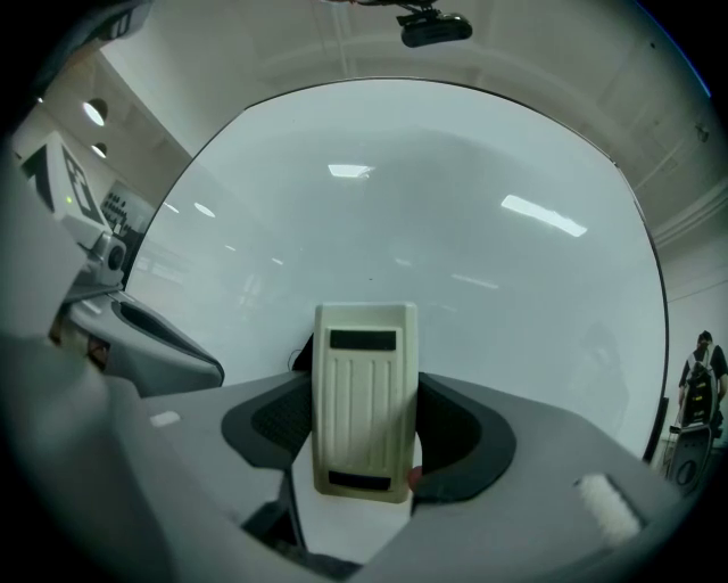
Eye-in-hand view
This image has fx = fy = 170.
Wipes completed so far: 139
From this vantage point, how far off is the spot at pixel x=362, y=399? I need it in cm. Just the number.
=> 8.9
Is the spot at pixel x=395, y=416 less than 20 centimeters from the camera?
=> Yes
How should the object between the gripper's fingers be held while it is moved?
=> Firmly, by its two long sides
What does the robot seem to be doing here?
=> Possibly wiping a whiteboard
Tell me the distance from the viewpoint to the spot at pixel x=342, y=403. I need it in cm. Just the number.
=> 9.0
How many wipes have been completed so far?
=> So far, 139 wipes have been completed.
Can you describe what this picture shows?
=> A gray gripper holds a pale, ridged block with two dark strips in front of a large, shiny white board, with a person in the background at the right.
Along the viewing direction, how far away is the eraser @ x=364, y=393? I need it in cm. Just the number.
=> 8.9
